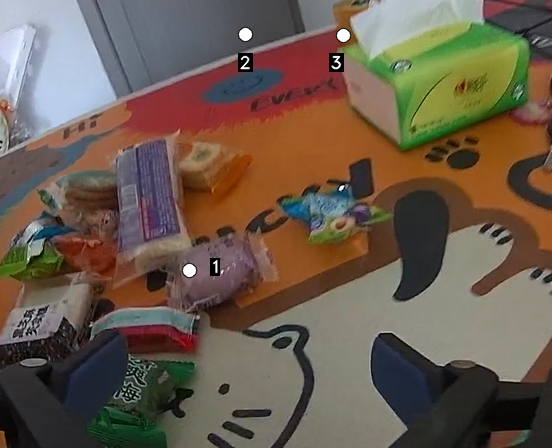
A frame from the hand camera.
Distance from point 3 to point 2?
149.7 centimeters
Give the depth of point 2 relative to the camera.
193.3 centimeters
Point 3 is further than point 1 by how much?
30.5 centimeters
